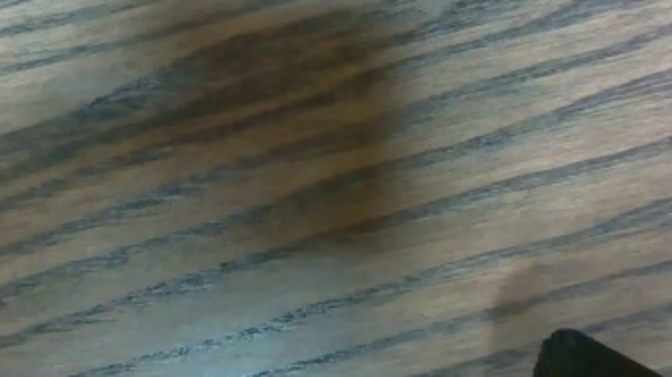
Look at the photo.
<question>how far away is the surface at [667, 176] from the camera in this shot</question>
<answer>The camera is 11.6 cm from the surface at [667, 176].</answer>
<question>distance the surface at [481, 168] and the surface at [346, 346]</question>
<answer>roughly 3.9 cm</answer>
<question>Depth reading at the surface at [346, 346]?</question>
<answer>11.8 cm.</answer>
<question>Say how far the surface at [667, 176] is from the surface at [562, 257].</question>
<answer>The distance is about 2.1 cm.</answer>
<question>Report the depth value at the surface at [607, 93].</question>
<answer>11.2 cm, roughly.</answer>
